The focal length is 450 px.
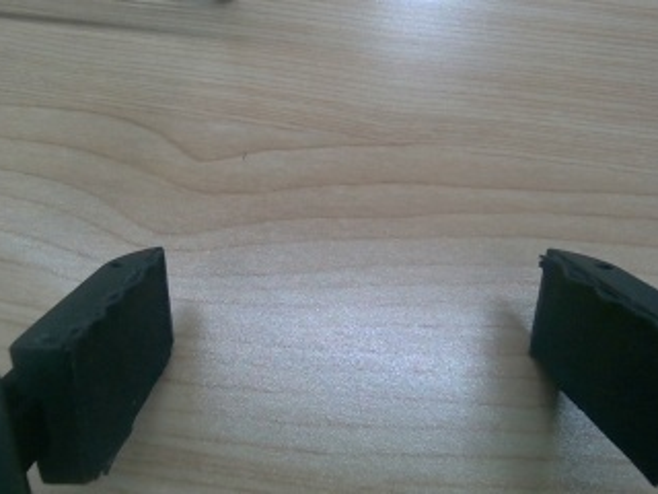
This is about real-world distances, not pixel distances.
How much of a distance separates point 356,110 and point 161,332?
88 millimetres

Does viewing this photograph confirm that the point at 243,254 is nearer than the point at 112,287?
No

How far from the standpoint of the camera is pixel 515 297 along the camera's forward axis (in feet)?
0.357

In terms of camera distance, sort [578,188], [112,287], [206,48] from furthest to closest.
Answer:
[206,48]
[578,188]
[112,287]

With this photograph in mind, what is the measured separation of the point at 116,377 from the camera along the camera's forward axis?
6.7 cm

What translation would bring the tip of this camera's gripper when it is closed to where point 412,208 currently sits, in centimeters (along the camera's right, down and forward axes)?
(1.7, -1.7, 0.7)

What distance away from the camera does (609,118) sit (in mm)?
137

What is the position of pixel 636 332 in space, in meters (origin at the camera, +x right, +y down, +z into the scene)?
(0.045, 0.012, 0.066)

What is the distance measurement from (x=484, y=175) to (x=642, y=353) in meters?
0.070

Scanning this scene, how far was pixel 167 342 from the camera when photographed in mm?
96

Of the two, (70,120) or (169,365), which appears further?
(70,120)

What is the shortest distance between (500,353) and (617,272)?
0.033 m

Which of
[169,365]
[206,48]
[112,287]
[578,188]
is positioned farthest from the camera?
[206,48]

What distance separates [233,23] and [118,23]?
40mm

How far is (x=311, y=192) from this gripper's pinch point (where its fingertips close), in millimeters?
25

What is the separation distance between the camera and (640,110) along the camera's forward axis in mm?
139

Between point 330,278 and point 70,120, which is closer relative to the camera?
point 330,278

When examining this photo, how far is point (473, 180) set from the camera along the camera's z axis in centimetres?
12.5

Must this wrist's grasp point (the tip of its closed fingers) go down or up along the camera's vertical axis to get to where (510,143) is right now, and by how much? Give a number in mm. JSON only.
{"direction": "up", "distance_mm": 37}

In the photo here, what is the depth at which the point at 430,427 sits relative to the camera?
9.4 centimetres

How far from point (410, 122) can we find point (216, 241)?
0.221ft

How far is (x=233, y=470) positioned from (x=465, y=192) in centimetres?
8.9

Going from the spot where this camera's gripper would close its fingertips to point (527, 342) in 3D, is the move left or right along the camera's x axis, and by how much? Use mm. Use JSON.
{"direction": "right", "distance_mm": 41}

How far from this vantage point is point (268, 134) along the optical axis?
13.1 centimetres

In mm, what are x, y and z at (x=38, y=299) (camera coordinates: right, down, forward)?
(-70, 13, 104)

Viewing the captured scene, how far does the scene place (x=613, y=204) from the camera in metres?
0.122

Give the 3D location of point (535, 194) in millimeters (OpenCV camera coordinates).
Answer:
(56, -14, 123)
